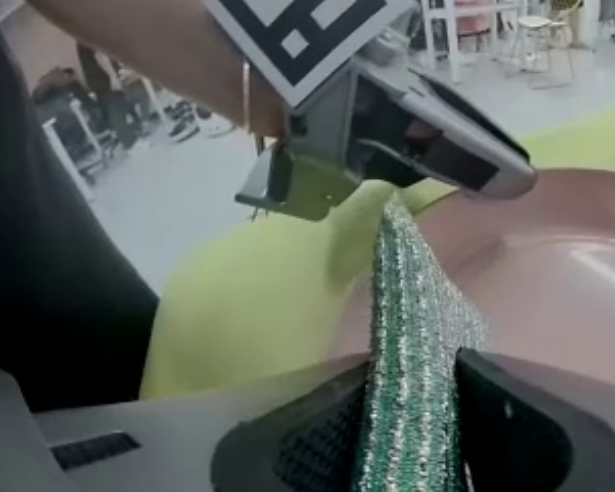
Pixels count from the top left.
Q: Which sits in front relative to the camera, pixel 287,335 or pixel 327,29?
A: pixel 327,29
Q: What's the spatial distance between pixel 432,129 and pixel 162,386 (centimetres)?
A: 24.2 cm
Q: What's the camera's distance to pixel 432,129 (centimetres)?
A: 13.6 cm
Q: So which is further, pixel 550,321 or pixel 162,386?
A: pixel 162,386
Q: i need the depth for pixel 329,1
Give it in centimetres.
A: 10.5 cm
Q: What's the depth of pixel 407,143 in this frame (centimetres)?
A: 14.5 cm
